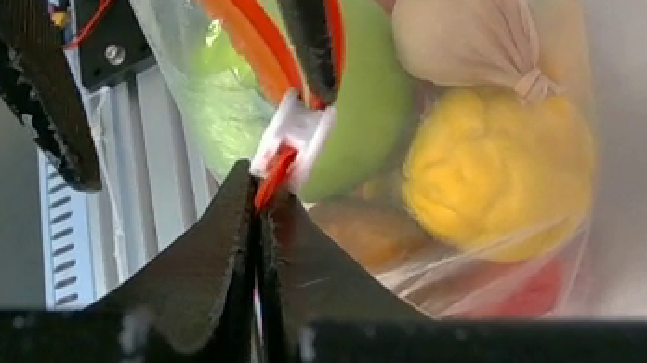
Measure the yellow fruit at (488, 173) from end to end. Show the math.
Real size ≈ 6.3 cm
Opposite edges: (406, 164), (593, 186)
Size in pixels = √((593 − 406)² + (186 − 164)²) = 188 px
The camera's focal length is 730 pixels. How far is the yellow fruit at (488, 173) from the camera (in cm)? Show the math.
Distance from the camera = focal length × real size / size in pixels = 730 × 6.3 / 188 = 24.5 cm
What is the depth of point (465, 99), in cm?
24.4
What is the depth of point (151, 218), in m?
0.446
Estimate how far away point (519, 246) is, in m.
0.242
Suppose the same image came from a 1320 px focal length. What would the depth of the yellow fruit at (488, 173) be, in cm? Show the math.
Distance from the camera = focal length × real size / size in pixels = 1320 × 6.3 / 188 = 44.2 cm
